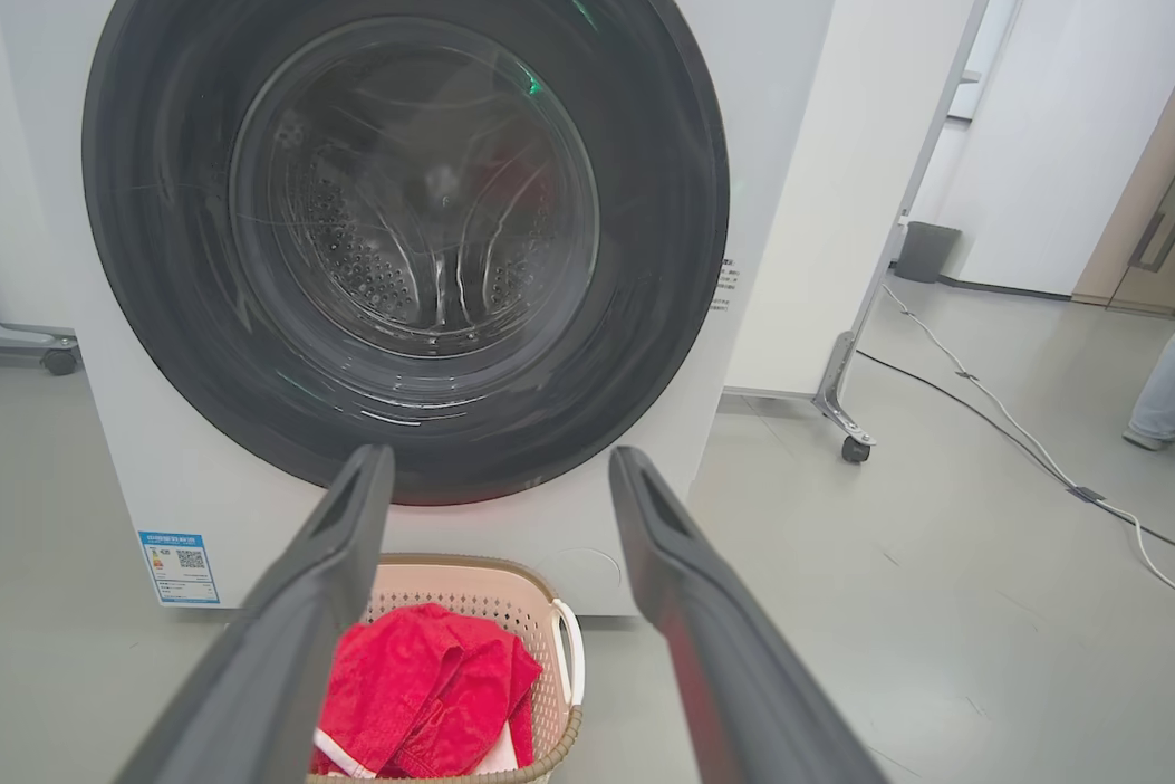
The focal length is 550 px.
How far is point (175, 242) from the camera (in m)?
0.408
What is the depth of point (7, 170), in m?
0.906
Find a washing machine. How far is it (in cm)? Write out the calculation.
Pixel: (407, 188)
Endpoints: (69, 297), (744, 297)
Apparent span = 744 - 69 = 675 px
Physical span ~ 55.9 cm
Depth = focal length * physical span / apparent span = 550 * 55.9 / 675 = 45.5 cm
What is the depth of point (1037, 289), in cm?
283.8
